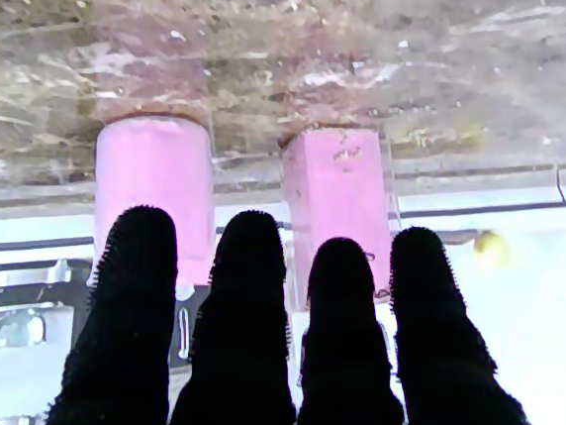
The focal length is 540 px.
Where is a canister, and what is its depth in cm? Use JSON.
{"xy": [334, 184], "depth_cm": 31.7}
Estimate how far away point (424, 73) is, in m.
0.258
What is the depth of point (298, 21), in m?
0.197
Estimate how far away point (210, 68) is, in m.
0.228
